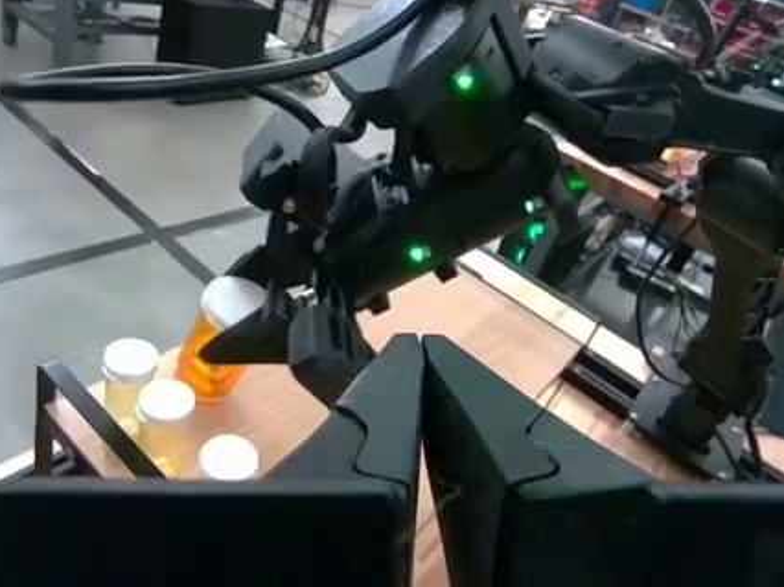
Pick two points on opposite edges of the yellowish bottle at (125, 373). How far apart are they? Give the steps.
True size ~ 4.1 cm
Edges: (113, 416), (136, 338)
Size in pixels = sqrt((136 - 113)**2 + (416 - 338)**2) = 81 px
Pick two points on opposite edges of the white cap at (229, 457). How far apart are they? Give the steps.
True size ~ 2.6 cm
Edges: (199, 457), (258, 457)
Size in pixels = 258 - 199 = 59 px
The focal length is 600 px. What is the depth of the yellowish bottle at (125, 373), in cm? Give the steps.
Distance = focal length * true size / size in pixels = 600 * 4.1 / 81 = 30.4 cm
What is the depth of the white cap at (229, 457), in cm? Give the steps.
Distance = focal length * true size / size in pixels = 600 * 2.6 / 59 = 26.4 cm
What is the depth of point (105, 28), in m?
3.14
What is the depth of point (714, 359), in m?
0.65
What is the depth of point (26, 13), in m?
3.13
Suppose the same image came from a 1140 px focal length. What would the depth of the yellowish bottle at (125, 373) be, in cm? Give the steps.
Distance = focal length * true size / size in pixels = 1140 * 4.1 / 81 = 57.7 cm
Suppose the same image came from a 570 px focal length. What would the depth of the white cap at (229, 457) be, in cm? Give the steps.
Distance = focal length * true size / size in pixels = 570 * 2.6 / 59 = 25.1 cm
